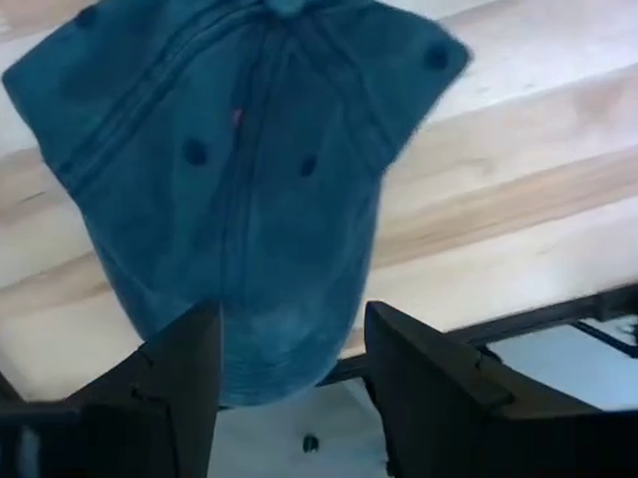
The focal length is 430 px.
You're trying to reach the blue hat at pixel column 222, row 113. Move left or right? For the blue hat at pixel column 222, row 113, it's left.
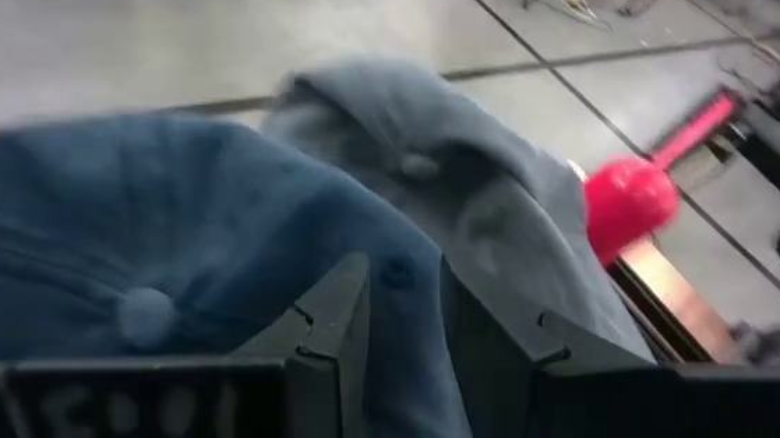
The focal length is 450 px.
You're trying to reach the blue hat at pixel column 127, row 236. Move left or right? For the blue hat at pixel column 127, row 236, it's left.
